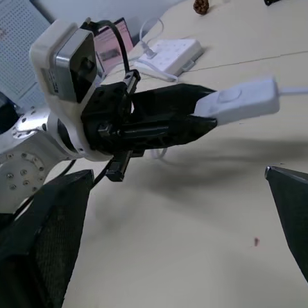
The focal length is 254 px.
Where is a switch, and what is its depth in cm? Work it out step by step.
Position in the image: (240, 101)
Edges: (194, 112), (279, 93)
Span in pixels = √((279 - 194)² + (112 - 93)²) = 87 px
Physical span ≈ 5.6 cm
Depth = focal length · physical span / span in pixels = 254 · 5.6 / 87 = 16.3 cm
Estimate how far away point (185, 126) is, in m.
0.170
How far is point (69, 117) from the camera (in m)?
0.184
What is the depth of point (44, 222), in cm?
6.2
